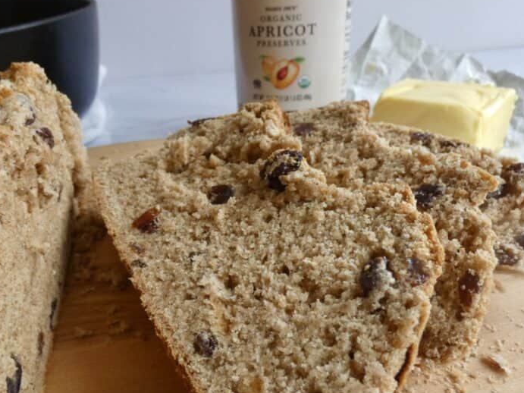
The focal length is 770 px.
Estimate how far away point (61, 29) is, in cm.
45.3
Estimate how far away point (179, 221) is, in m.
0.38
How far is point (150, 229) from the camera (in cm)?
37.7
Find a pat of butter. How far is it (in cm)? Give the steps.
Location: (450, 110)
Edges: (378, 101), (510, 117)
Apparent size = sqrt((510 - 378)^2 + (117 - 101)^2) = 133 px
Real size ≈ 8.6 cm
Distance = focal length * real size / apparent size = 770 * 8.6 / 133 = 49.8 cm
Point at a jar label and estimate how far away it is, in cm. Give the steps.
Location: (293, 48)
Edges: (236, 73), (349, 22)
Apparent size = sqrt((349 - 236)^2 + (73 - 22)^2) = 124 px
Real size ≈ 7.8 cm
Distance = focal length * real size / apparent size = 770 * 7.8 / 124 = 48.4 cm
